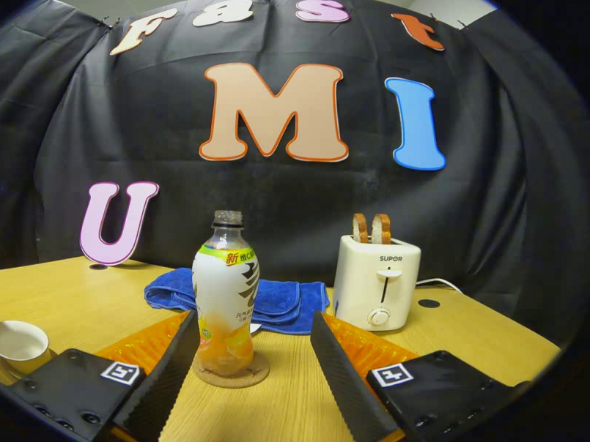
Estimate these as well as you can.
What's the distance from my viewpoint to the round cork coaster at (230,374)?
22.3 centimetres

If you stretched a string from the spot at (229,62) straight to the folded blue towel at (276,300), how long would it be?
76.2 centimetres

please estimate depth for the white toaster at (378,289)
37.1 centimetres

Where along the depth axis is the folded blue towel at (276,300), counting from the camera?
44.3 centimetres

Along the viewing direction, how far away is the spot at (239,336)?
21.6 centimetres

